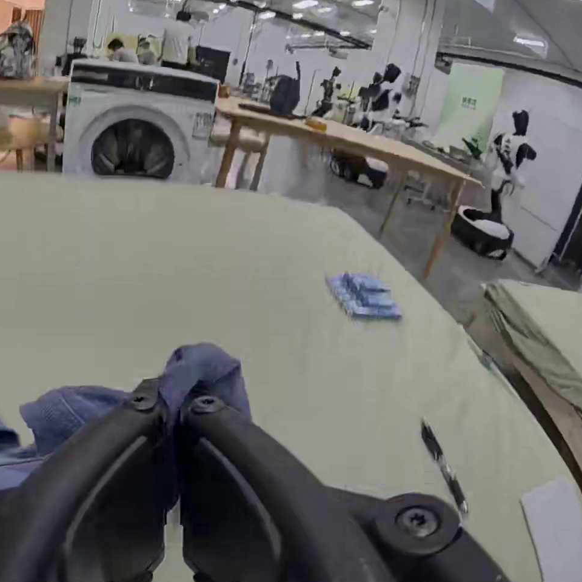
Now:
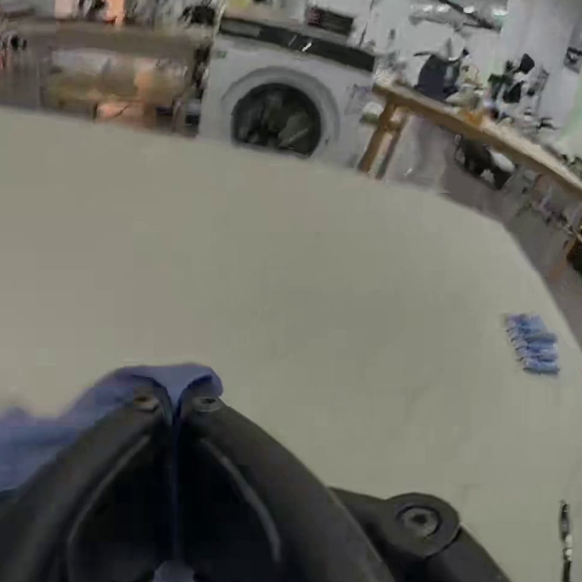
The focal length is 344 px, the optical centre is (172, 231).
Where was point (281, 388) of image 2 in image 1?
[82, 341]
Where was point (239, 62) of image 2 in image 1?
[92, 104]
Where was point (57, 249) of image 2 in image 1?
out of view
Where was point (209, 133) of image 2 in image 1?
[72, 169]
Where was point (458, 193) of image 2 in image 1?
[335, 200]
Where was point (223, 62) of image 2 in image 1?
[78, 105]
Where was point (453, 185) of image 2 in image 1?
[331, 191]
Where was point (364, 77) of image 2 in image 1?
[206, 105]
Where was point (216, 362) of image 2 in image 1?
[30, 327]
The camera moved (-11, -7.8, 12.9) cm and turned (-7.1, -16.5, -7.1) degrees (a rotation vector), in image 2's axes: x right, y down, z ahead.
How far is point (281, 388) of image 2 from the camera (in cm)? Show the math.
Same point in image 1: (82, 341)
Lens distortion: too large to triangulate
Depth by eye ≈ 30.5 cm
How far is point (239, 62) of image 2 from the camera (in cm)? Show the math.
Same point in image 1: (92, 104)
Lens distortion: too large to triangulate
Depth by eye ≈ 111.0 cm
